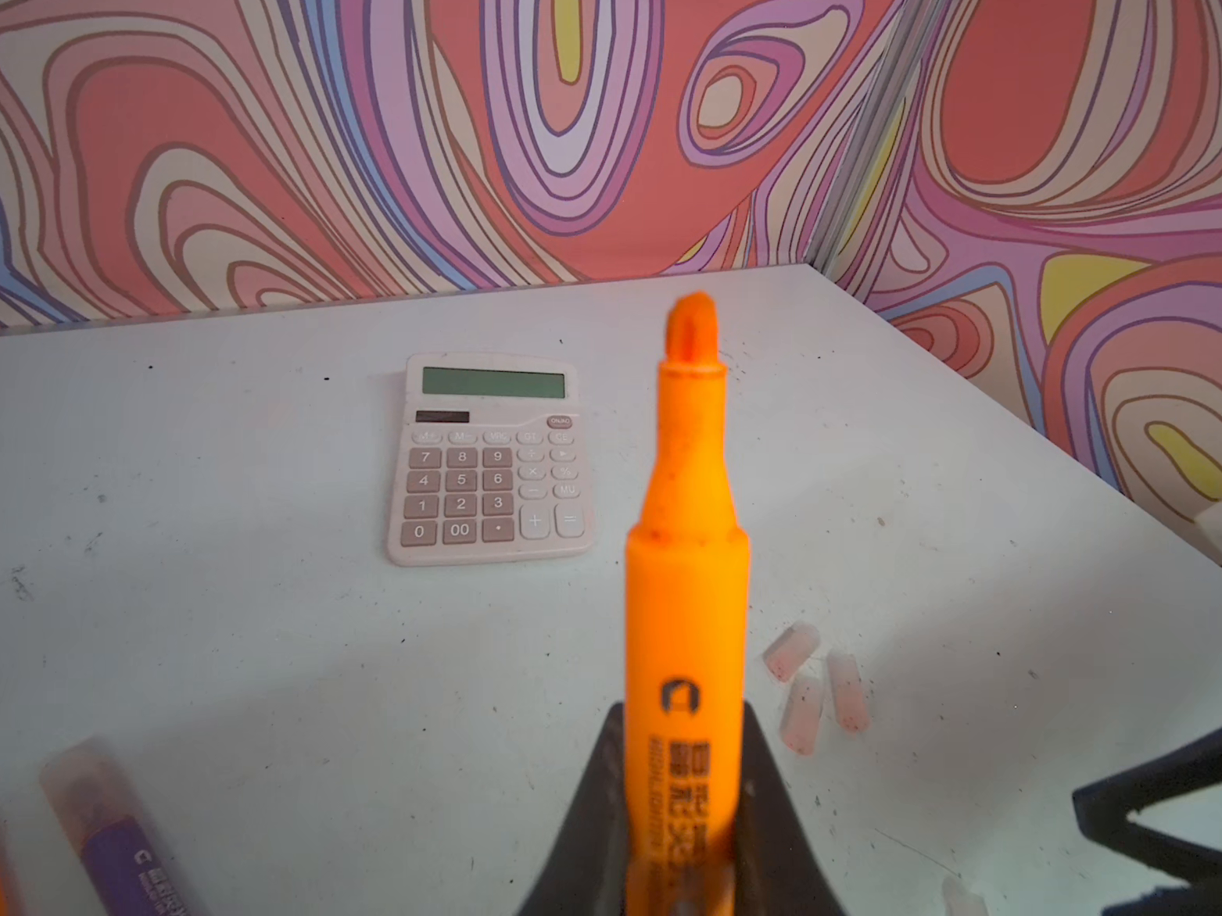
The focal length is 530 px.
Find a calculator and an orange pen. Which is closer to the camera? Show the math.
Calculator: at (493, 464), depth: about 34.1 cm
Orange pen: at (686, 542), depth: about 6.2 cm
Comparison: 6.2 < 34.1
Answer: orange pen
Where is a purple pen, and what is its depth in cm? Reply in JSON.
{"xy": [82, 781], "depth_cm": 20.6}
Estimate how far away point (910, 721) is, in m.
0.312
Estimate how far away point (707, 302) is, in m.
0.063
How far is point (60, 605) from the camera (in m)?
0.246
